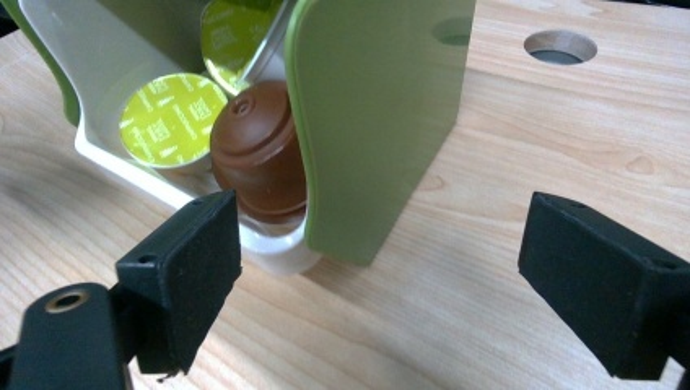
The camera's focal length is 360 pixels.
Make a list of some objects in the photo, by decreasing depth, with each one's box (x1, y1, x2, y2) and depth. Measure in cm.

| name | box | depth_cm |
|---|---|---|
| brown coffee capsule | [210, 81, 306, 224] | 11.9 |
| green white capsule dispenser | [0, 0, 475, 275] | 11.0 |

